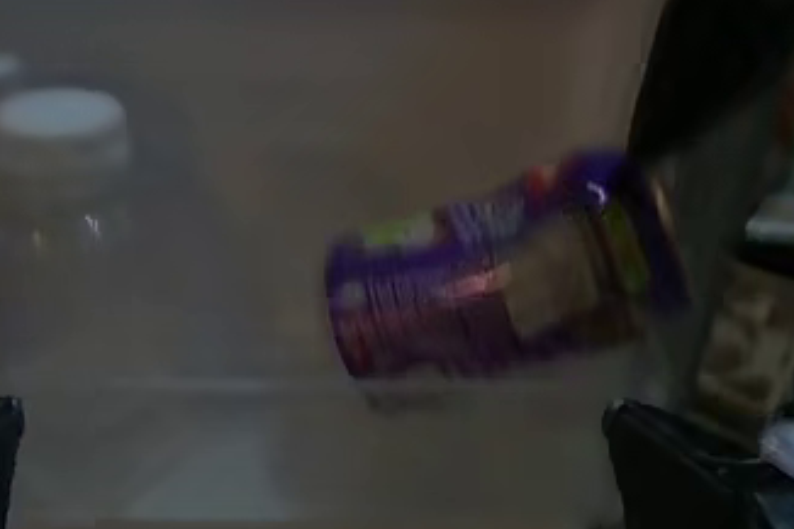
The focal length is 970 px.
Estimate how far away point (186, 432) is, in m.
0.31
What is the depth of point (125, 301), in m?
0.30
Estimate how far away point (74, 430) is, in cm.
30.6
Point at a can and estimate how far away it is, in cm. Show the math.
Pixel: (493, 279)
Opposite edges: (334, 343), (661, 225)
Size in pixels = √((661 - 334)² + (343 - 225)²) = 348 px
Physical size ≈ 9.3 cm
Depth = focal length × physical size / size in pixels = 970 × 9.3 / 348 = 25.9 cm
